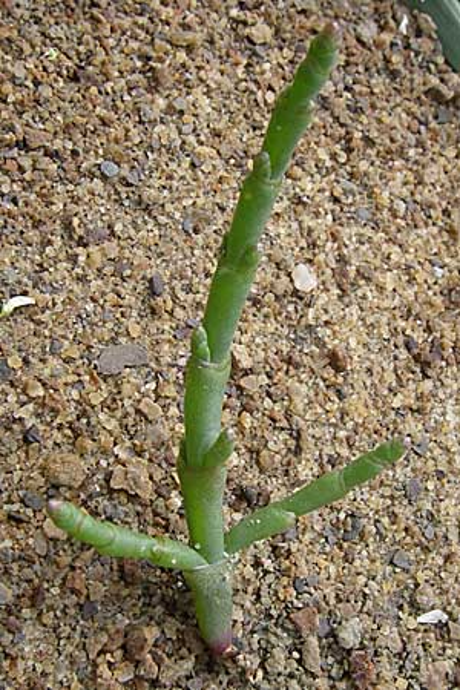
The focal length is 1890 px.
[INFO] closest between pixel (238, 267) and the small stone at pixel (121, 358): pixel (238, 267)
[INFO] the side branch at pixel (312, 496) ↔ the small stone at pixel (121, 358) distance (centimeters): 4.8
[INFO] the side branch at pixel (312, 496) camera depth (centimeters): 21.4
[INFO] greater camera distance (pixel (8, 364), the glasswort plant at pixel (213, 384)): pixel (8, 364)
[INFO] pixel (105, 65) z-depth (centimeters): 28.2
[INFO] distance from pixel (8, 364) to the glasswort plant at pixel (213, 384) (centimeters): 4.8
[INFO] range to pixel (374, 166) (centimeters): 29.2
